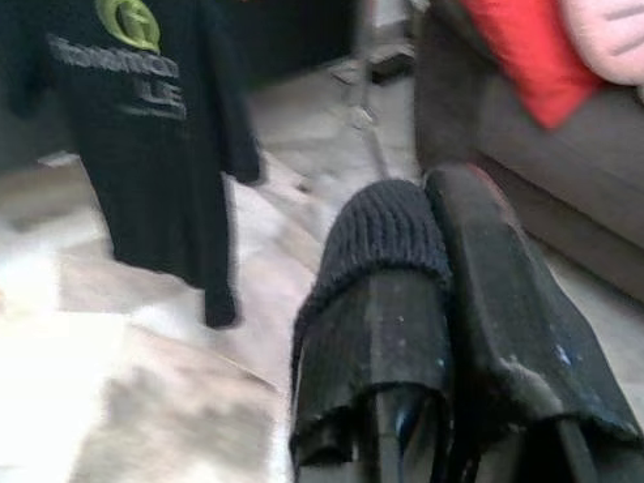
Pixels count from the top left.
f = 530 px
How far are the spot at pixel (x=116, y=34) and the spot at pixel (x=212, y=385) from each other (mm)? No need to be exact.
607 millimeters
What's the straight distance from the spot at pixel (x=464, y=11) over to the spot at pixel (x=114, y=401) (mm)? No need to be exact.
954 millimeters
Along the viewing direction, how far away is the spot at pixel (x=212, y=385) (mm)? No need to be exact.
971 millimeters
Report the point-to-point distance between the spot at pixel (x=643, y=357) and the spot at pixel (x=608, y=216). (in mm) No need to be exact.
293 millimeters
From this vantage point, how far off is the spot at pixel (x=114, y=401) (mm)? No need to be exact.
950 millimeters
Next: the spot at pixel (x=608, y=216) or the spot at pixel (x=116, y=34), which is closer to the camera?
the spot at pixel (x=116, y=34)
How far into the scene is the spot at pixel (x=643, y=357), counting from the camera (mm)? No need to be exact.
998 millimeters
